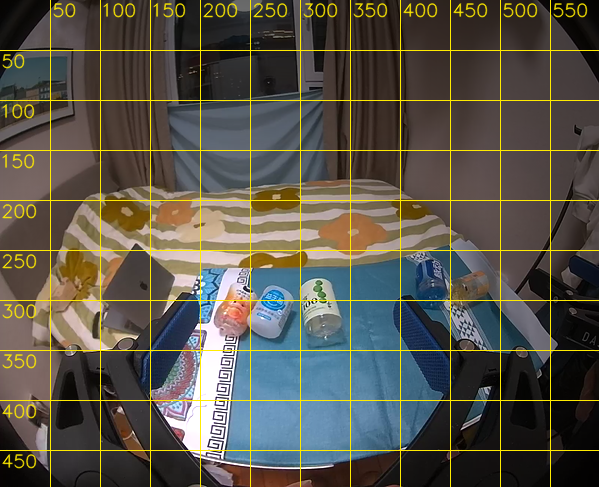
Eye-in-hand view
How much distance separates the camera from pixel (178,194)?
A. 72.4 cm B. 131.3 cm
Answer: B
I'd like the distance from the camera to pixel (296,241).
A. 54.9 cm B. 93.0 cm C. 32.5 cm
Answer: B
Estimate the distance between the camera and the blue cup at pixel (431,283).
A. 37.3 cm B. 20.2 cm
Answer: A
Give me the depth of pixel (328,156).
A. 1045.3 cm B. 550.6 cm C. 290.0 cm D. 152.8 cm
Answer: D
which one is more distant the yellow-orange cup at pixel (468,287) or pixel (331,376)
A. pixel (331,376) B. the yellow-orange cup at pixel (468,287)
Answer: B
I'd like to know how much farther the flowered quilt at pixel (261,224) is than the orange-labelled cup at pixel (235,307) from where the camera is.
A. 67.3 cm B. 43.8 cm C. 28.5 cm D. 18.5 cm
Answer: A
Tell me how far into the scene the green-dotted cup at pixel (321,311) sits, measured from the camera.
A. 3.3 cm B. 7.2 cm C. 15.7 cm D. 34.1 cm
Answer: D
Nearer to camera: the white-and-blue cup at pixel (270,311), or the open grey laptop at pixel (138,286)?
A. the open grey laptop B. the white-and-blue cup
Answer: B
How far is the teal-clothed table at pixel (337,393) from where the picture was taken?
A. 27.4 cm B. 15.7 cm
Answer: A
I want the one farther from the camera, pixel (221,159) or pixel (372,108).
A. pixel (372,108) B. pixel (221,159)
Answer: B
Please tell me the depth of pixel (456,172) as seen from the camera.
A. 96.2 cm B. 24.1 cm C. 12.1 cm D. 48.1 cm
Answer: A
